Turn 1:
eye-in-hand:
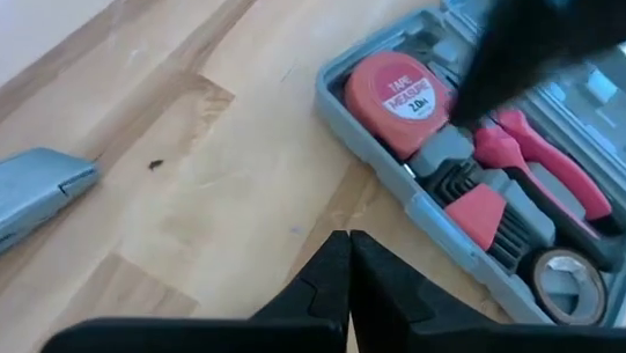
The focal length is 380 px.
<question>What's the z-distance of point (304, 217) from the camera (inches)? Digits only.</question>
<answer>7</answer>
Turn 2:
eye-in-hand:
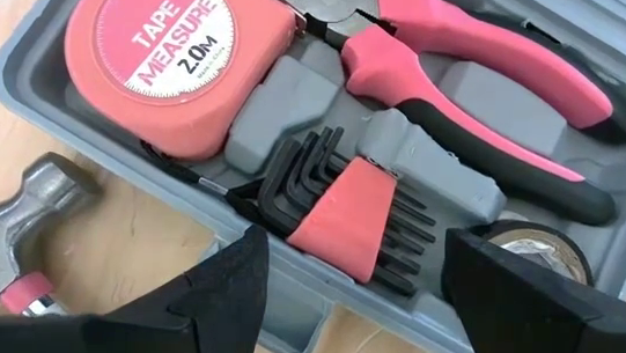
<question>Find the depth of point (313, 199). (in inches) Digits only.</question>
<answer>4</answer>
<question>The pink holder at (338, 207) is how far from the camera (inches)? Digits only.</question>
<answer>4</answer>
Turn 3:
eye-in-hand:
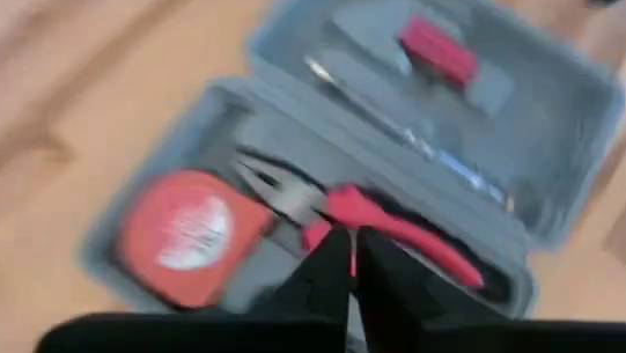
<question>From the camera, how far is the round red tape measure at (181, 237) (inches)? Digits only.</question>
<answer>7</answer>
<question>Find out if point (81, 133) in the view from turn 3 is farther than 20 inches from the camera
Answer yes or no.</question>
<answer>no</answer>
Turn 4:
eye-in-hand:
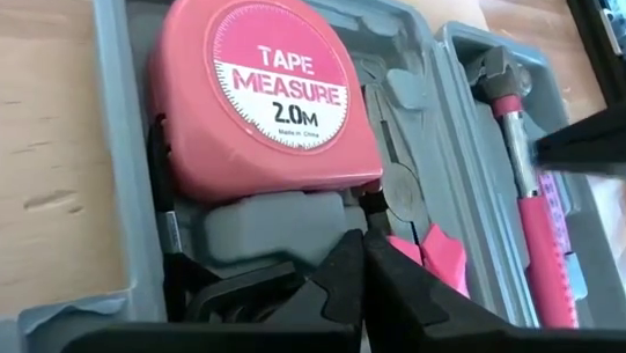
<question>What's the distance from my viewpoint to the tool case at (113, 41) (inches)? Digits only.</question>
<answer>3</answer>
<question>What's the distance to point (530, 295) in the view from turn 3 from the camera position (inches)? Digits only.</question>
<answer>8</answer>
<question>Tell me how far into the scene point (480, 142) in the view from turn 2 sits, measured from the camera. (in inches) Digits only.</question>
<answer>5</answer>
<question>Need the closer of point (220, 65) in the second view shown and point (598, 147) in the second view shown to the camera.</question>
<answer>point (220, 65) in the second view shown</answer>
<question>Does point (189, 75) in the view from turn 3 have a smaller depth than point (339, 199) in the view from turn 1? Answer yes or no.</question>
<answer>no</answer>
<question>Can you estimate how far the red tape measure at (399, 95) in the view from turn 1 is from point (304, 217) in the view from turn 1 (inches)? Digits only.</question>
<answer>3</answer>
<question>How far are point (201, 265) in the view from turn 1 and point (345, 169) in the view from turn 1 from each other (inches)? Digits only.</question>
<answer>4</answer>
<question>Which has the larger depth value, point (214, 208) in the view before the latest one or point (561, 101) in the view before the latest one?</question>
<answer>point (561, 101) in the view before the latest one</answer>
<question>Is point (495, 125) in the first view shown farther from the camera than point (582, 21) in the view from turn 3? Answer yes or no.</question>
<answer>no</answer>
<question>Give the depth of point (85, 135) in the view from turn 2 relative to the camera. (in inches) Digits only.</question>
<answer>4</answer>
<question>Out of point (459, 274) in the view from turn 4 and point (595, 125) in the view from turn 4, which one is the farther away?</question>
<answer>point (595, 125) in the view from turn 4</answer>
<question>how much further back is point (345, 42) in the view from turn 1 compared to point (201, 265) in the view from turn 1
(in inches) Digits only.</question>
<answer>3</answer>
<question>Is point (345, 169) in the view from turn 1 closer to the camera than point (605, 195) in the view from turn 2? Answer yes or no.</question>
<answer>no</answer>
